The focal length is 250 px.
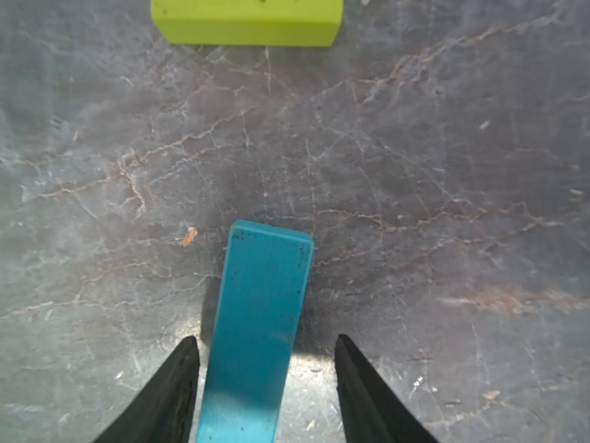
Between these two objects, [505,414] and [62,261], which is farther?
[505,414]

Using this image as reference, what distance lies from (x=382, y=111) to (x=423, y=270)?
0.061 m

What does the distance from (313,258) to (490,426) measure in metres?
0.104

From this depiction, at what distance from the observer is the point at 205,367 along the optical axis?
0.105 metres

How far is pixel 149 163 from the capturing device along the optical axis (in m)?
0.092

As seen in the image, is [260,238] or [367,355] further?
[367,355]

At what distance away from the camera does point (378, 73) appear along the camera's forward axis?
0.095m

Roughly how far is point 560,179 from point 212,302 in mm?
145

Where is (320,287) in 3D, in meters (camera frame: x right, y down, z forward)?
(0.010, 0.025, 0.104)

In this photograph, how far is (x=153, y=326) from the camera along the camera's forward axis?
0.100 m

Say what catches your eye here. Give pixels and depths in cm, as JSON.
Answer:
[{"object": "lime block", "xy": [246, 19], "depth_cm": 7.5}, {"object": "teal block", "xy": [261, 306], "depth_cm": 8.7}]

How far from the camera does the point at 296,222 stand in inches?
3.91

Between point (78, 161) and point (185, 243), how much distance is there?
0.052m

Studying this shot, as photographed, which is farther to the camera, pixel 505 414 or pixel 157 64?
pixel 505 414

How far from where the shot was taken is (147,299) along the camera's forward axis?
99mm

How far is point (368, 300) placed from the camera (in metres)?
0.107

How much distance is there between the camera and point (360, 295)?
0.349ft

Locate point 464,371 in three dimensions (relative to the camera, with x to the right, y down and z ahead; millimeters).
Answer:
(71, 59, 115)
